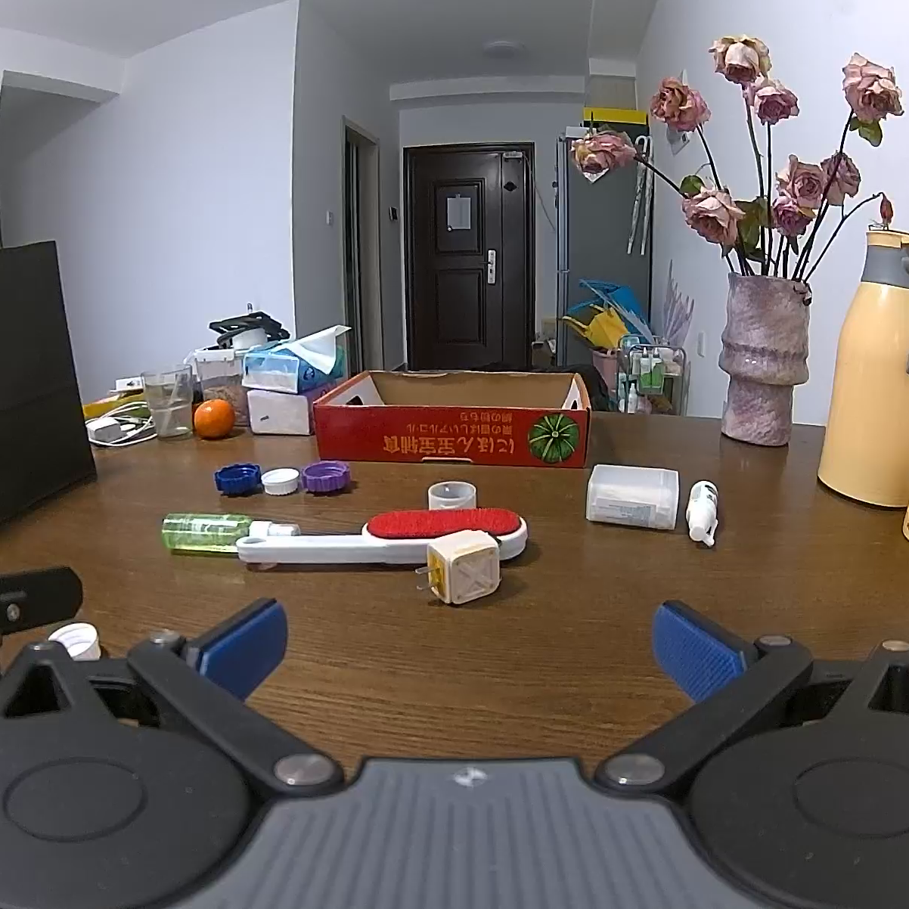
Now determine: the small white bottle at (703, 497) or the vase, which is farther from the camera? Answer in a sentence.
When the small white bottle at (703, 497) and the vase are compared by camera distance, the farther is the vase.
The white plastic box at (623, 494): how wide? Roughly is fine. Answer in a sentence.
The white plastic box at (623, 494) is approximately 8 cm in width.
The red cardboard box at (485, 419) or the white plastic box at (623, 494), farther from camera? Answer in a sentence.
Out of the red cardboard box at (485, 419) and the white plastic box at (623, 494), the one further from the camera is the red cardboard box.
